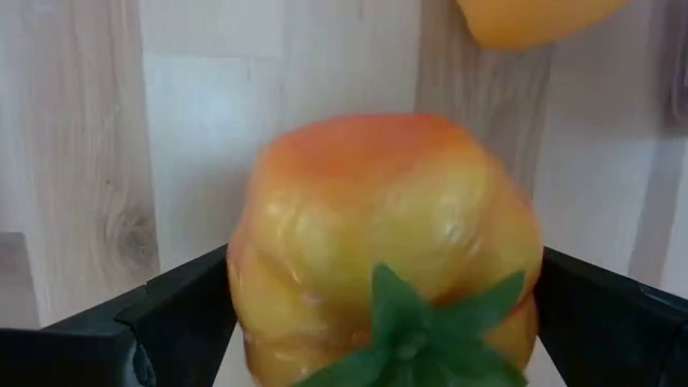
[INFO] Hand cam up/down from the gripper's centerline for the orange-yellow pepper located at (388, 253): Up
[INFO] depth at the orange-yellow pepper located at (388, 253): 0.065 m
